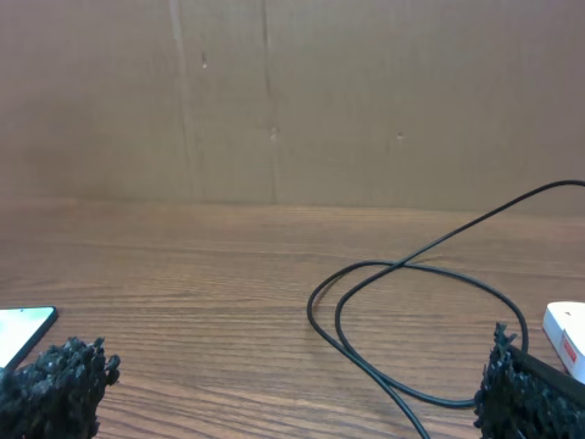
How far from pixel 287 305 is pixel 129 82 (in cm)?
45.9

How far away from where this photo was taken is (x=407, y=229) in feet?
1.82

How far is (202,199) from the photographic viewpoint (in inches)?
27.25

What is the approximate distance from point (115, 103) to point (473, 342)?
626 millimetres

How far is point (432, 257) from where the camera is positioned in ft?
1.58

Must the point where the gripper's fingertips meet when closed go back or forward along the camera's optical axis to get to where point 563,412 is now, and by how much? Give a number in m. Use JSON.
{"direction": "back", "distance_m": 0.027}

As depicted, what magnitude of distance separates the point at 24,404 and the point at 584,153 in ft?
2.16

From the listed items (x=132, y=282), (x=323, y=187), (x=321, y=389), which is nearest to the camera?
(x=321, y=389)

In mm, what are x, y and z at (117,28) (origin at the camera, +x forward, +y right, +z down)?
(606, -269, -294)

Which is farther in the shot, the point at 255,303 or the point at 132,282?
the point at 132,282

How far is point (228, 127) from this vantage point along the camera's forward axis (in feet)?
2.07

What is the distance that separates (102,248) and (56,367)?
52.6 cm

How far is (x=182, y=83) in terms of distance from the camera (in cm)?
61.8

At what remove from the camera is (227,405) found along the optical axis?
30.7cm

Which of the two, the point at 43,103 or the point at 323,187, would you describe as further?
the point at 43,103

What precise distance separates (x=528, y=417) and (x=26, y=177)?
0.88m

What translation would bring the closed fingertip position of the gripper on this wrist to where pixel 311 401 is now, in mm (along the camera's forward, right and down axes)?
(211, 14, 107)

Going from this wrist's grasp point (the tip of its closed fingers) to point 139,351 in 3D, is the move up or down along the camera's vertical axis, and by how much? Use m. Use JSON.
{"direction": "down", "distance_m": 0.087}

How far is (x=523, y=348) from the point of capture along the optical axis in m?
0.34

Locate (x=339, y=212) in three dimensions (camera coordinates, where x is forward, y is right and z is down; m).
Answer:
(0.619, 0.074, -0.010)

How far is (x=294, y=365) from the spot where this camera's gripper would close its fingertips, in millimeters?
261

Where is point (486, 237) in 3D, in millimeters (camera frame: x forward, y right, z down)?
(523, 259, 24)

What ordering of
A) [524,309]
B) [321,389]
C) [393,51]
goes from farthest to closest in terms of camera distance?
1. [393,51]
2. [524,309]
3. [321,389]

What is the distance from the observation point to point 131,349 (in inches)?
14.52

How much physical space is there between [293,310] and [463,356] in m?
0.16

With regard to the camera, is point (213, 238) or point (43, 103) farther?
point (43, 103)

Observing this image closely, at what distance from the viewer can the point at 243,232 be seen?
57.5cm
